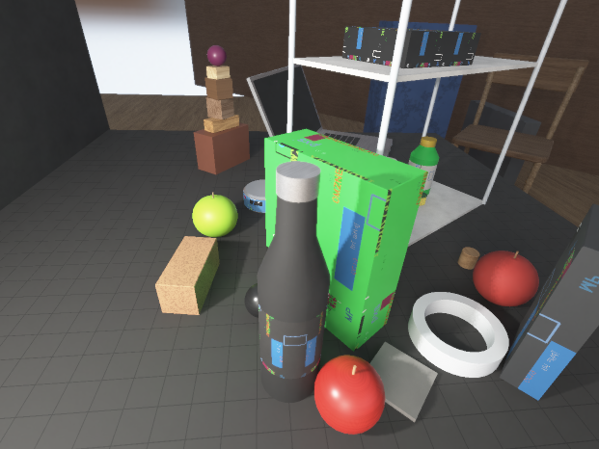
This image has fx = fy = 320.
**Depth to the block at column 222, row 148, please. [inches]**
29.2 in

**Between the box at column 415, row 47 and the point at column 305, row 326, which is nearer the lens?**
the point at column 305, row 326

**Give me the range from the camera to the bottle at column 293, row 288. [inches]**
9.4 in

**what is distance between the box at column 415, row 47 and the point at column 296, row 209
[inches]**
11.7 in

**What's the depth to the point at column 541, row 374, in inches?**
12.4 in

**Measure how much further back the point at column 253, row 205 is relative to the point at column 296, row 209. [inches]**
15.3 in

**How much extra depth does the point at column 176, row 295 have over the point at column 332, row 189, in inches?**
3.2 in

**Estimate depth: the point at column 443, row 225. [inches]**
23.6 in

